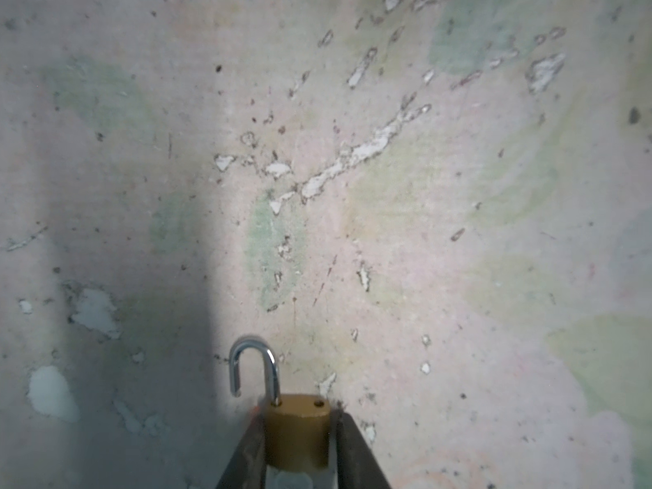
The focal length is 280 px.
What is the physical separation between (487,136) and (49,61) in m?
0.13

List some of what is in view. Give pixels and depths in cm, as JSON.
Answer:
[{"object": "small brass padlock", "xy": [296, 429], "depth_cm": 8.2}, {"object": "shackle", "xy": [254, 367], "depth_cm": 8.9}, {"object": "desk", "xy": [470, 212], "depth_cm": 8.9}]

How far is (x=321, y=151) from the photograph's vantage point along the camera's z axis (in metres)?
0.09

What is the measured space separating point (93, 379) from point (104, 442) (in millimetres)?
23

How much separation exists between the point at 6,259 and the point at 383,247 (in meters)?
0.12

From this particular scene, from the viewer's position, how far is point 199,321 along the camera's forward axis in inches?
3.41

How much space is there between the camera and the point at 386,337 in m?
0.09

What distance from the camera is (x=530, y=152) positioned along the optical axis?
8.9 centimetres

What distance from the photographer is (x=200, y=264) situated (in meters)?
0.09

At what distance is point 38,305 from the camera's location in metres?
0.08

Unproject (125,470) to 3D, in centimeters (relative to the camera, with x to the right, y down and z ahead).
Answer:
(-7.4, 7.8, 9.0)

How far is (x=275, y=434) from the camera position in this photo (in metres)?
0.08

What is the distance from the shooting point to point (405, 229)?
0.09 m

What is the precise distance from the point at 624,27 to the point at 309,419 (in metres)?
0.13

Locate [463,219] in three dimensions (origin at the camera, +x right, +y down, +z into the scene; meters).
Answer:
(0.041, -0.006, 0.089)
